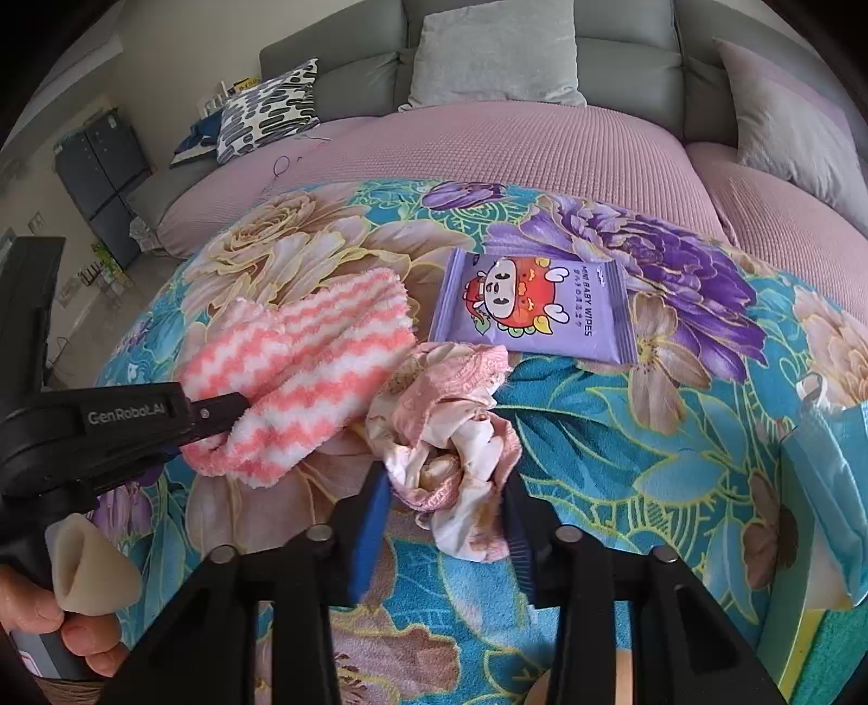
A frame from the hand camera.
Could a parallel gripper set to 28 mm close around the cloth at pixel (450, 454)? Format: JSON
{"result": false}
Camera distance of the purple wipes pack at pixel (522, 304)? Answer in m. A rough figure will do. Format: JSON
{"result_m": 0.16}
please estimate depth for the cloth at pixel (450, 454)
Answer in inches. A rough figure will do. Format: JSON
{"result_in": 5}
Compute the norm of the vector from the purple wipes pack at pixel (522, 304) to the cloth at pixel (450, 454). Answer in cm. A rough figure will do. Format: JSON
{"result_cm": 8}
